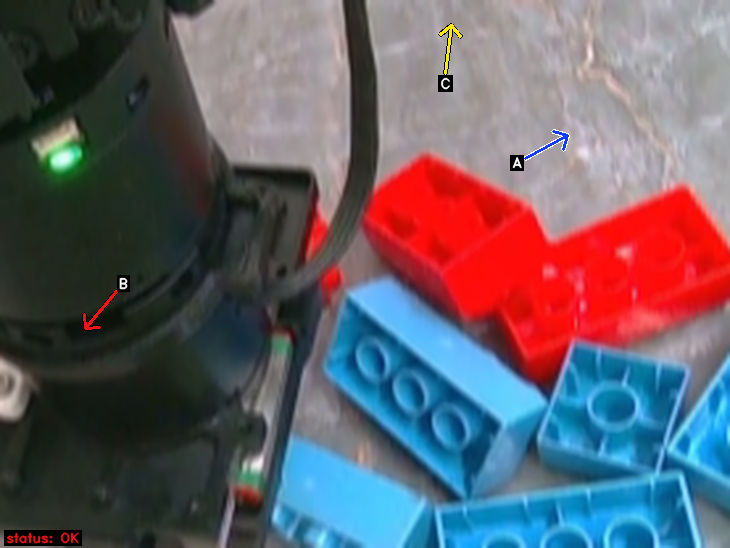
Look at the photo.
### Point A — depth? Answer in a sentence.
Point A appears at a camera distance of 0.364 m.

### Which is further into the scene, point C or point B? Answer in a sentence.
Of point C and point B, the camera is farther from point C.

